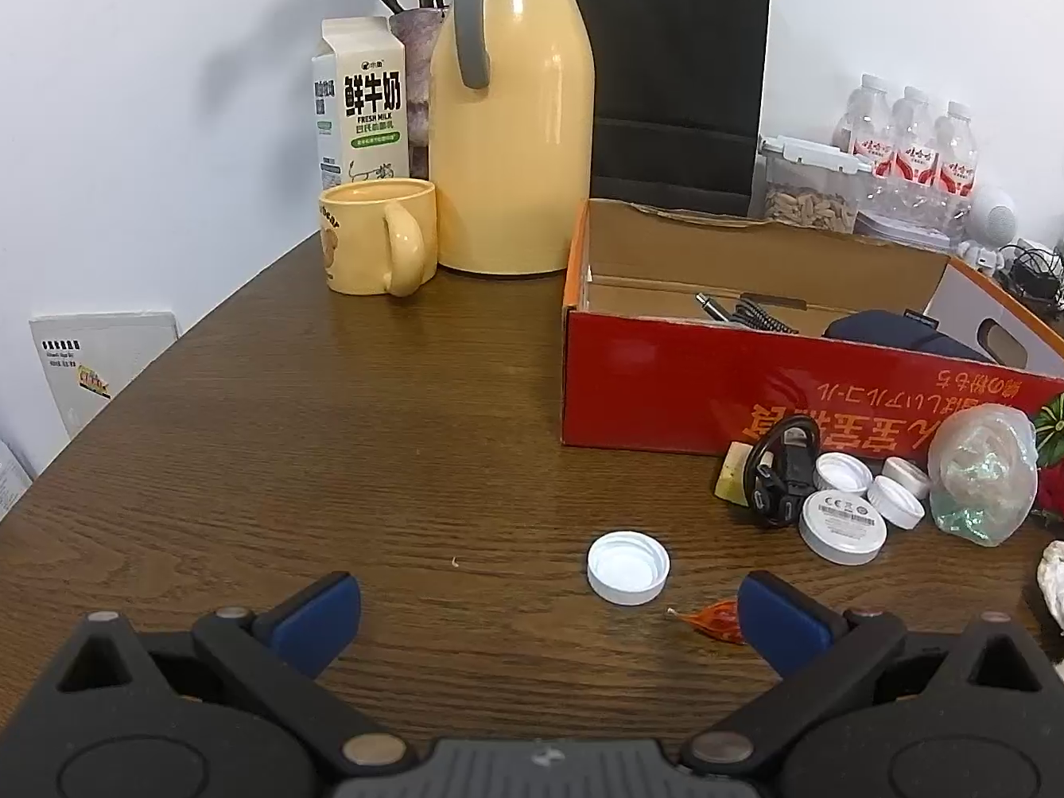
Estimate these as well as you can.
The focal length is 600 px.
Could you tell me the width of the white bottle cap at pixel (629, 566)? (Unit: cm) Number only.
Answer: 3.1
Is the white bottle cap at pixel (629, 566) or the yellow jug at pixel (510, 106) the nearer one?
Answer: white bottle cap
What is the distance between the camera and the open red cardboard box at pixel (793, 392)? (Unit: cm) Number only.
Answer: 25.6
